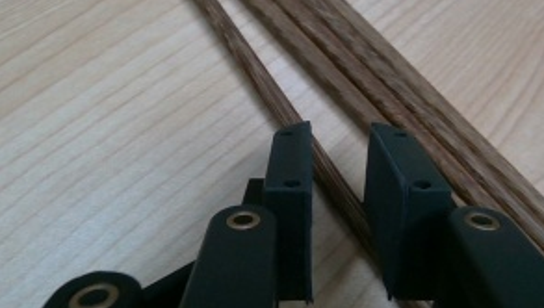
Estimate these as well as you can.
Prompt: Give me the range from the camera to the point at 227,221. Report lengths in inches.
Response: 2.8 in

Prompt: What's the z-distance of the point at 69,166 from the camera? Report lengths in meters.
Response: 0.115 m

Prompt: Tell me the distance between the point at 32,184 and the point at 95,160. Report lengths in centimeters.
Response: 1.7 cm

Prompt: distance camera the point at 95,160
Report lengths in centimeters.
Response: 11.5 cm

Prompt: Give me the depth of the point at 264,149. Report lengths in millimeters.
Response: 117 mm

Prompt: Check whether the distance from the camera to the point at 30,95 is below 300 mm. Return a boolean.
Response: true

